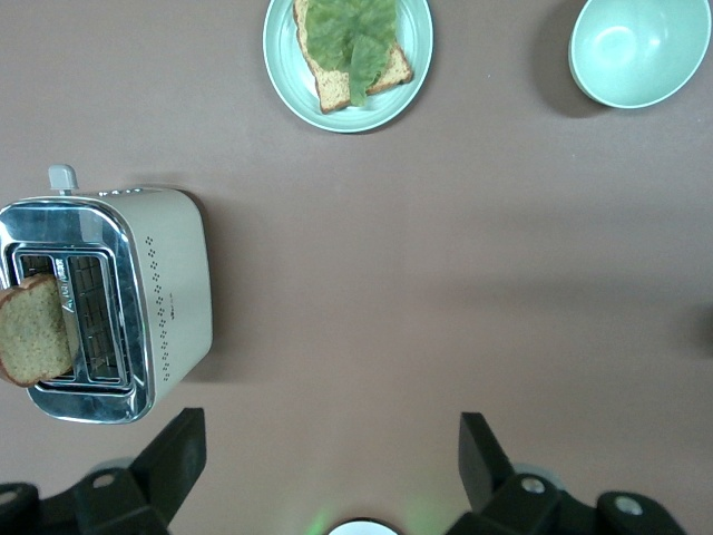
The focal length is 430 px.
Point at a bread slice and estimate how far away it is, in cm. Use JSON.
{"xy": [35, 328], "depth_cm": 43.5}
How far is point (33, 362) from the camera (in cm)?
43.8
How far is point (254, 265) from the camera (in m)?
0.602
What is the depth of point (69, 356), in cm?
46.9
